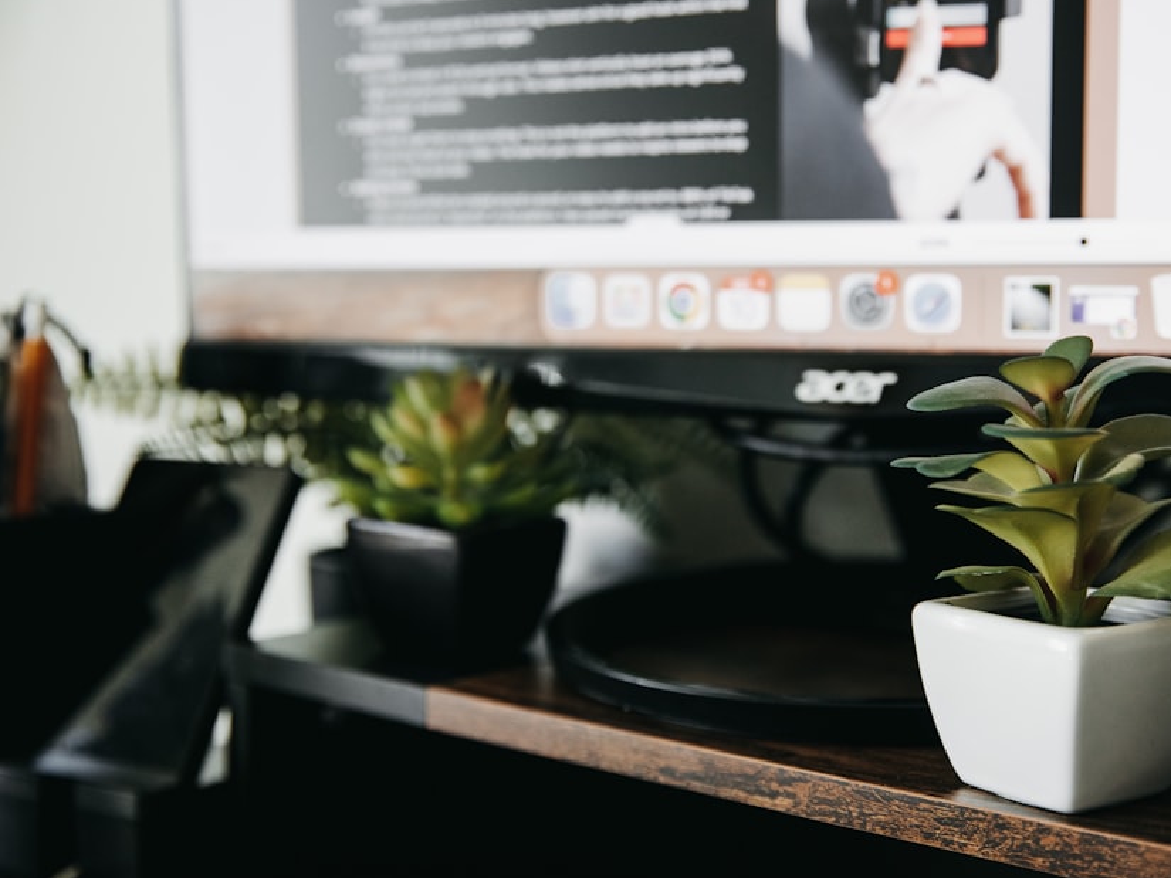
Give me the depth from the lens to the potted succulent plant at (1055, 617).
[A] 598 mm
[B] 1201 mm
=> [A]
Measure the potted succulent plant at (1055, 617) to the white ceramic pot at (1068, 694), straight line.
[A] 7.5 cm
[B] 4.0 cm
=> [B]
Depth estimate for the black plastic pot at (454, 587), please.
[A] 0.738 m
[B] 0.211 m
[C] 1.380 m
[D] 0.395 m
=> [A]
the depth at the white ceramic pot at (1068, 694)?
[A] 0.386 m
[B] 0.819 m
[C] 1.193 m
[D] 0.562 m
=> [D]
